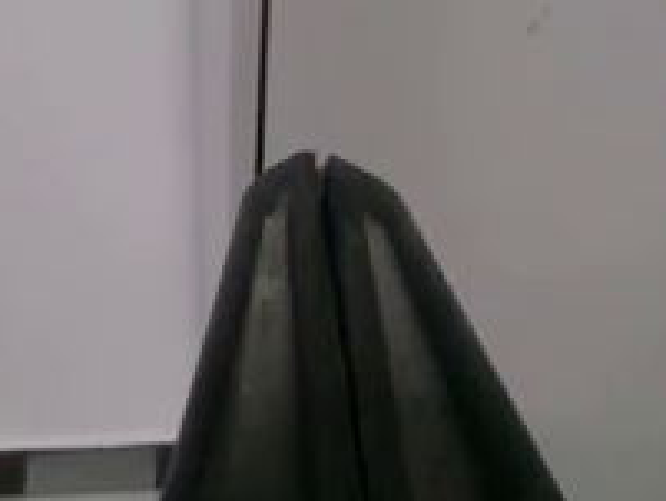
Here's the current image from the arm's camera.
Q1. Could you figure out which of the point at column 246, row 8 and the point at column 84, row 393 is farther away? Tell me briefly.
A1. The point at column 84, row 393 is further.

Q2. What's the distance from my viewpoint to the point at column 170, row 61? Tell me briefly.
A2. Close to 59.7 cm.

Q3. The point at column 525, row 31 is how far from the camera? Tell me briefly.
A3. About 29.8 cm.

